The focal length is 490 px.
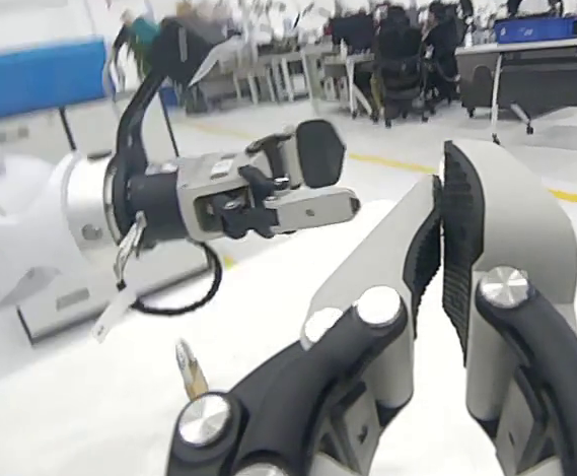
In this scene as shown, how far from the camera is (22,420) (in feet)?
1.825

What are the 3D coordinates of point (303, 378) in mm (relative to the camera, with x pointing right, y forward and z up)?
(3, 80, -22)

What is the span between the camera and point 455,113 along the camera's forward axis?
464.6 cm

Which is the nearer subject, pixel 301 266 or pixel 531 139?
pixel 301 266

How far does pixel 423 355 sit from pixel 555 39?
10.472 feet

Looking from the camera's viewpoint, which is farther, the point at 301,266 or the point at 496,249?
the point at 301,266

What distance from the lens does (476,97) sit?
385.8 cm

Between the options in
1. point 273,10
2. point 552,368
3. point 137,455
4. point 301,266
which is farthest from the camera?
point 273,10

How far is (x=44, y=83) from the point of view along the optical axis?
2333 millimetres

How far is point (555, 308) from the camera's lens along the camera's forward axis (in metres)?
0.090

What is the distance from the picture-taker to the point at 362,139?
174.08 inches

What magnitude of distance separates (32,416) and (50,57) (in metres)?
2.157

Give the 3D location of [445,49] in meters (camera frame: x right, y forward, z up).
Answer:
(1.601, 4.636, 1.944)

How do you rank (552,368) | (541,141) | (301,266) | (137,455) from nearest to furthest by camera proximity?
1. (552,368)
2. (137,455)
3. (301,266)
4. (541,141)

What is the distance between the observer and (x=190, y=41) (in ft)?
1.012

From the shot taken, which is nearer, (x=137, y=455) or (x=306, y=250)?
(x=137, y=455)

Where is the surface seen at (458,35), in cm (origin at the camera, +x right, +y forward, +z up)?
(169.2, 447.6, 204.1)

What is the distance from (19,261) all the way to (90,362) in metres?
0.293

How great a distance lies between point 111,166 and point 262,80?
6223mm

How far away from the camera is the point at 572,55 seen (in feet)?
9.184

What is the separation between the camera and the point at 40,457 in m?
0.496

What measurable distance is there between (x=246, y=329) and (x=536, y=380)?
513 millimetres

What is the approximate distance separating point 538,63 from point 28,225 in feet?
11.583
